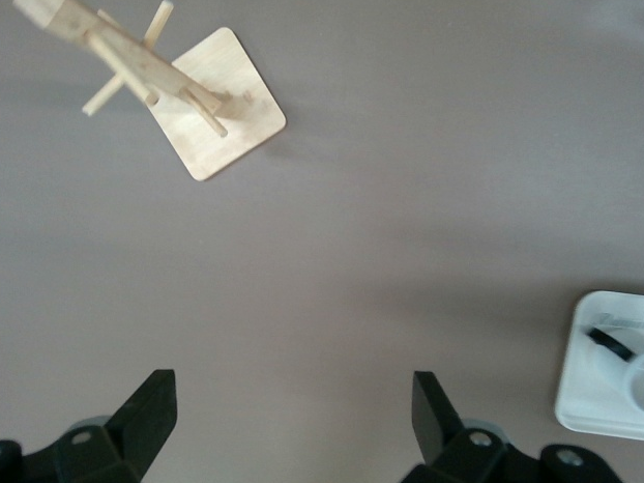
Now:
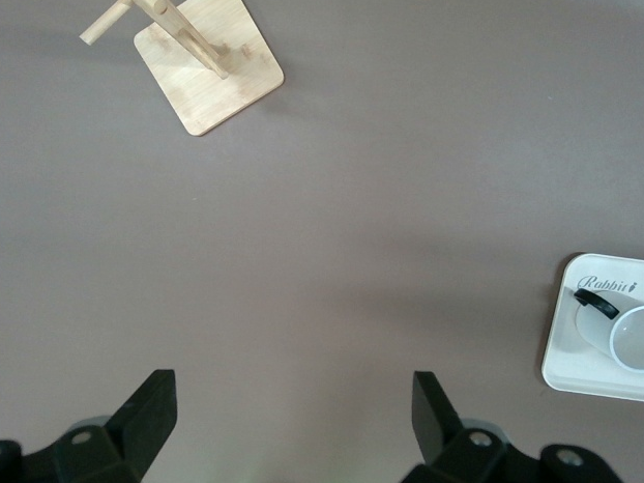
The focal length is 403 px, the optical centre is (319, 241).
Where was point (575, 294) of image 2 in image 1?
[587, 333]
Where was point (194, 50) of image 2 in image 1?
[193, 106]
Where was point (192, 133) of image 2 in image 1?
[196, 178]
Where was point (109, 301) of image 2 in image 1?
[118, 342]
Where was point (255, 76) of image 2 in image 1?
[257, 121]
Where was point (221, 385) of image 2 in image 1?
[229, 424]
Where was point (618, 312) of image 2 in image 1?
[633, 354]
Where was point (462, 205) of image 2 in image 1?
[468, 244]
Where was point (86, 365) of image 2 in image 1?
[97, 405]
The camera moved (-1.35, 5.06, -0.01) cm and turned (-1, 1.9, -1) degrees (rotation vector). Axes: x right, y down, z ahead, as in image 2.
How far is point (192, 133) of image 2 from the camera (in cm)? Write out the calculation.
Same point in image 1: (196, 178)
Lens distortion: small
Corrected for the turn = (196, 178) rotated by (1, -1.9, 1) degrees = (182, 168)
Parallax in y = 168 − 133 = 35 px
Pixels from centre = 168 − 241 = -73 px
Depth = (focal length × move down − pixels from centre × move ahead) / parallax = (403 × 5.06 − (-73) × (-0.01)) / 35 = (2039.18 − 0.73) / 35 = 2038.45 / 35 = 58.2 cm
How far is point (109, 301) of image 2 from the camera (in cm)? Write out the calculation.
Same point in image 1: (118, 342)
Lens distortion: small
Corrected for the turn = (118, 342) rotated by (1, -1.9, 1) degrees = (100, 333)
Parallax in y = 333 − 301 = 32 px
Pixels from centre = 333 − 241 = 92 px
Depth = (focal length × move down − pixels from centre × move ahead) / parallax = (403 × 5.06 − 92 × (-0.01)) / 32 = (2039.18 − (-0.92)) / 32 = 2040.1 / 32 = 63.8 cm
